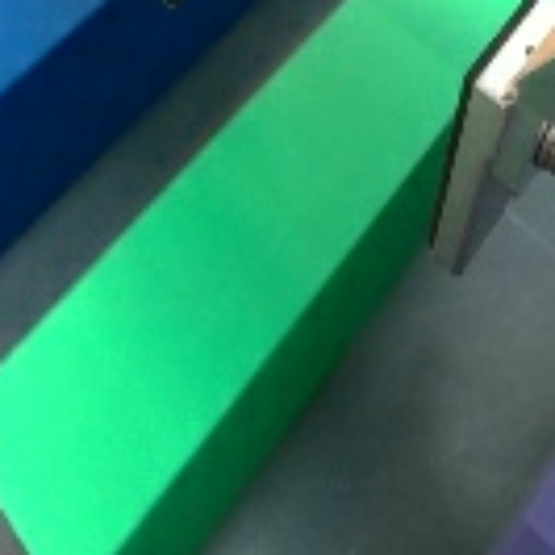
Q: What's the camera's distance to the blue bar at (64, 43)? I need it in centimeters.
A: 16.1cm
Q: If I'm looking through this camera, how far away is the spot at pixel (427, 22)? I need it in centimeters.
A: 16.0cm
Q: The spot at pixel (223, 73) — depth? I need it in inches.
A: 8.0in
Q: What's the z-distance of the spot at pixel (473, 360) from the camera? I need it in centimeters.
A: 16.4cm
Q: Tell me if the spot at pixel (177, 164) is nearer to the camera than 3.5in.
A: no
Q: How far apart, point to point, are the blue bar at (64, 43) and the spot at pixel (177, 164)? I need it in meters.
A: 0.042m
